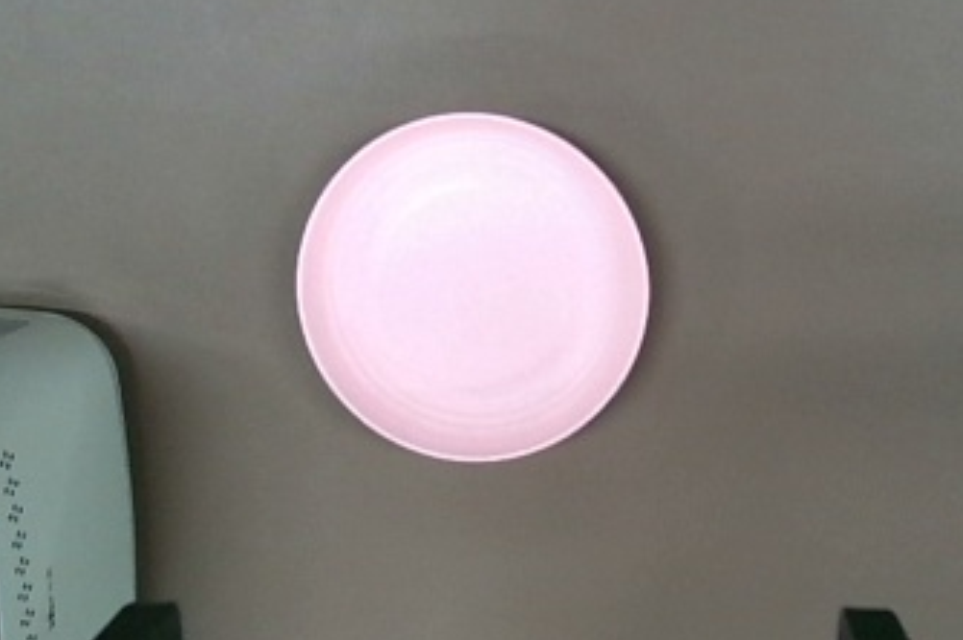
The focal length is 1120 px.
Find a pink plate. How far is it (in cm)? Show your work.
Location: (471, 289)
Opposite edges: (348, 162), (598, 412)
Apparent size = √((598 - 348)² + (412 - 162)²) = 354 px
True size ≈ 20.2 cm
Depth = focal length × true size / apparent size = 1120 × 20.2 / 354 = 63.9 cm
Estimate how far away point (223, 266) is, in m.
0.66
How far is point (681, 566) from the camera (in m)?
0.69
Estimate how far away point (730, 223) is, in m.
0.65
